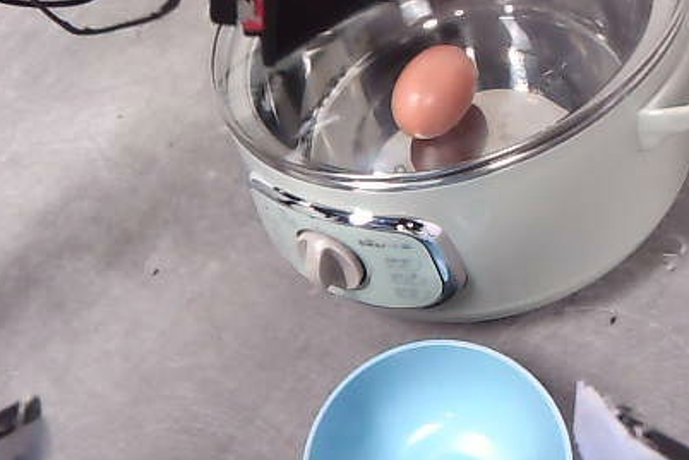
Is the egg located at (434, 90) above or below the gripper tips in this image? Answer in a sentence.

In the image, the egg located at (434, 90) is above the gripper tips.

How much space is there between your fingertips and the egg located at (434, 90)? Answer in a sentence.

The distance separating the egg located at (434, 90) from the fingertips is 323 mm.

